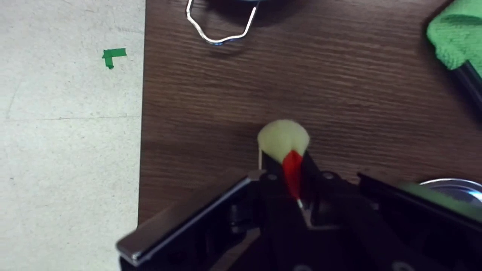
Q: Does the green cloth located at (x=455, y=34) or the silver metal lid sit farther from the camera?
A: silver metal lid
